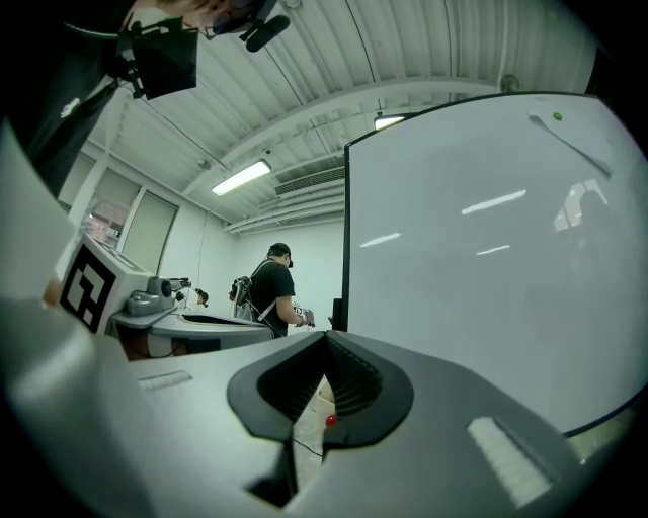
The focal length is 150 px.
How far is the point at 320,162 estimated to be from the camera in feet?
6.20

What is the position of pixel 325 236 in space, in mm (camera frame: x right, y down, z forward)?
(-6, -384, 2689)

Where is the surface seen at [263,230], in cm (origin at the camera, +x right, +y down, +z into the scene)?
(-144.8, -64.6, 339.2)

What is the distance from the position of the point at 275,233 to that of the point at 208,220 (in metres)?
1.57

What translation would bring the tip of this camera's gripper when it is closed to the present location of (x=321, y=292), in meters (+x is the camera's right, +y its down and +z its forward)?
(-0.065, 0.526, 2.372)

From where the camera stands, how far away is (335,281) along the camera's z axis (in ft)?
7.94

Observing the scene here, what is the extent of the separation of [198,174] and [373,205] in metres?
3.59

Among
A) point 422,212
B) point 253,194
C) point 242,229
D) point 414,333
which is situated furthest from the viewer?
point 242,229

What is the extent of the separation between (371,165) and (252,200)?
317.1 cm

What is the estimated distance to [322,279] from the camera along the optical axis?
2.52m

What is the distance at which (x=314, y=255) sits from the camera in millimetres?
2689

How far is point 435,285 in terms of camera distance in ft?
0.82

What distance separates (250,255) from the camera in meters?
3.38

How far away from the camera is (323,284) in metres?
2.49

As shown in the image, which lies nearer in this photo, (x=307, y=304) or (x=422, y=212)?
(x=422, y=212)

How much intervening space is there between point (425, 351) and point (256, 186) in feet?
10.23

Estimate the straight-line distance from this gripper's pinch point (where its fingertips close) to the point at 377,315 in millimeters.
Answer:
242

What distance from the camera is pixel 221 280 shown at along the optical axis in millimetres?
3074

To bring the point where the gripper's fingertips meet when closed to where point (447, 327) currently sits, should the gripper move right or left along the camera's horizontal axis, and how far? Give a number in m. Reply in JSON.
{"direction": "right", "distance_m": 0.221}

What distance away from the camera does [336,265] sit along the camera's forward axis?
8.120 ft

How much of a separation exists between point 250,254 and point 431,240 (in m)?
3.70

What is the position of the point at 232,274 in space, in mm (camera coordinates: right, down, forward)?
(-2228, 403, 3306)

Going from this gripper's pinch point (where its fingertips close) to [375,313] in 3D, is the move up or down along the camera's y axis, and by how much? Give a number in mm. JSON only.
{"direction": "down", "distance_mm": 66}

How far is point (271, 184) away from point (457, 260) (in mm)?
2837

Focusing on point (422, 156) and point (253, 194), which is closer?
point (422, 156)

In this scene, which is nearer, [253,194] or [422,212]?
[422,212]

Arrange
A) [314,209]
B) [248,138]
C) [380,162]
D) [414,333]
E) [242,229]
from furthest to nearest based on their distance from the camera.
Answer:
1. [242,229]
2. [314,209]
3. [248,138]
4. [380,162]
5. [414,333]
